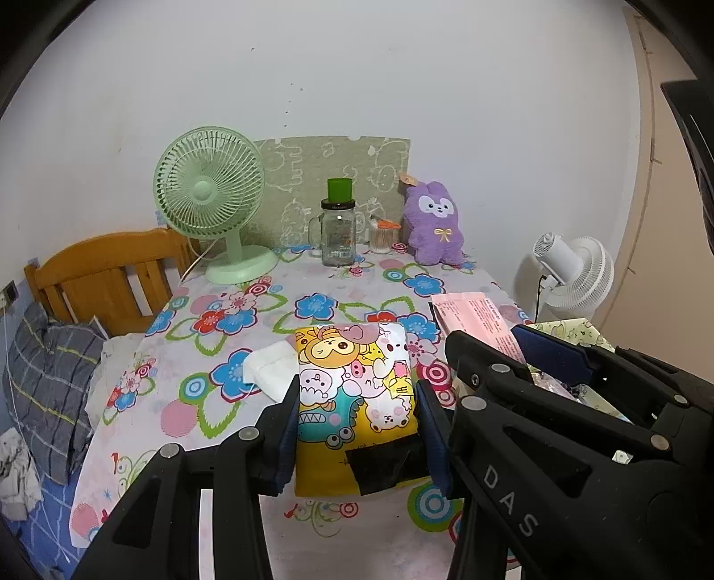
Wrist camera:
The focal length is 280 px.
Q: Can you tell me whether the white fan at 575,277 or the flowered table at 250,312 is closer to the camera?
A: The flowered table.
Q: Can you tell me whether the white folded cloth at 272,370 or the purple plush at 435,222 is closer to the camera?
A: The white folded cloth.
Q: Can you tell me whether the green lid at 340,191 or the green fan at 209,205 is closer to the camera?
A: The green fan.
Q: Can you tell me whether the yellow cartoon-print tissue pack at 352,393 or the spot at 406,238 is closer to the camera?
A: The yellow cartoon-print tissue pack at 352,393.
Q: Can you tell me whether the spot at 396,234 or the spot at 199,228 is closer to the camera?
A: The spot at 199,228.
